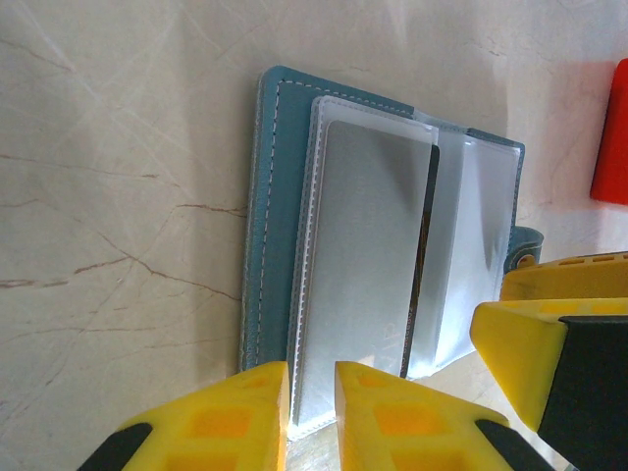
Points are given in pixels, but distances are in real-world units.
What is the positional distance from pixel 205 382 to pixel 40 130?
66mm

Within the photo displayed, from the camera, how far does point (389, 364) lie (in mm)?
134

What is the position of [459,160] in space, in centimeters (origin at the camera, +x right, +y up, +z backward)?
(5.6, 2.8, -14.2)

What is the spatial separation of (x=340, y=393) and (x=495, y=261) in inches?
5.19

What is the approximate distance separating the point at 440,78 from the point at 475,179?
0.136 feet

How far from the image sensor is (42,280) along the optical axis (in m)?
0.070

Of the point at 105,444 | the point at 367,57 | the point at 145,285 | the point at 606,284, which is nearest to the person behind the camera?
the point at 105,444

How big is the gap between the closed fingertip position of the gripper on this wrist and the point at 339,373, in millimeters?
13

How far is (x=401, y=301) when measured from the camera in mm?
132

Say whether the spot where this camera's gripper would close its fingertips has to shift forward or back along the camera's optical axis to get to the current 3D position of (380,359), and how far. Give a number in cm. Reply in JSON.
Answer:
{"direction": "forward", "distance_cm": 3.6}

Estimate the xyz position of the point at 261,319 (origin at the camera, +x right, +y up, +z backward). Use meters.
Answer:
(-0.012, -0.021, -0.099)

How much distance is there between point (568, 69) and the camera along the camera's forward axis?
23.6 centimetres

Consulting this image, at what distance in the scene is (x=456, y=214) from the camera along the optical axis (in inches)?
5.83

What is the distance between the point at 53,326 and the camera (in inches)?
2.84

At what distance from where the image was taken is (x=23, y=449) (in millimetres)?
72

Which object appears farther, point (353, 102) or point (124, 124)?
point (353, 102)

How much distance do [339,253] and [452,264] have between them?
2.68 inches

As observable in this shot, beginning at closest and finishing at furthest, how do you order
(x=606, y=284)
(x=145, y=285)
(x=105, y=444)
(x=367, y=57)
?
(x=105, y=444) → (x=145, y=285) → (x=367, y=57) → (x=606, y=284)

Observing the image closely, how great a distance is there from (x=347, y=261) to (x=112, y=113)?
68 mm

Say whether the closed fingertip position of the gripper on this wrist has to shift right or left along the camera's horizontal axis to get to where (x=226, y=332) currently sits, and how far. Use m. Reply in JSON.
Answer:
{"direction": "left", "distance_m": 0.022}

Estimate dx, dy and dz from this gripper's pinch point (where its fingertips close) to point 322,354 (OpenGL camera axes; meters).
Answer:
(0.003, 0.002, -0.016)

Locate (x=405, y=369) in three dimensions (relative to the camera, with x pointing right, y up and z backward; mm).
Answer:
(36, -49, -143)

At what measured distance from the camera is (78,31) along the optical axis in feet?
0.222

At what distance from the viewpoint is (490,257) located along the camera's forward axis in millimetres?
176

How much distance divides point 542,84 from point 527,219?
7.6cm

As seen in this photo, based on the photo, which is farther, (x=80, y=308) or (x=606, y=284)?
(x=606, y=284)

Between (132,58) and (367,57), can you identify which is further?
(367,57)
